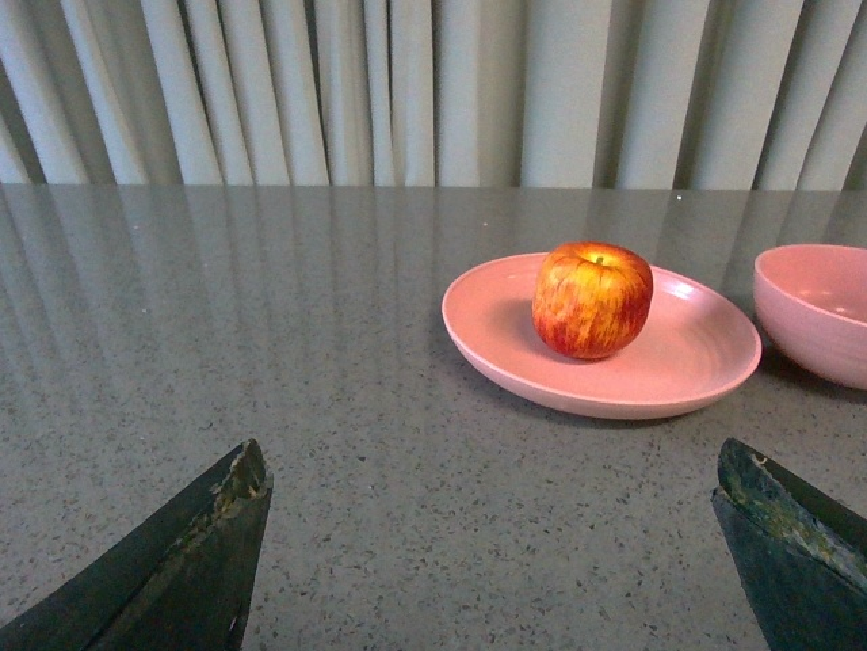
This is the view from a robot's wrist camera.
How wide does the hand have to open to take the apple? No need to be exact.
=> That'd be about 0.07 meters.
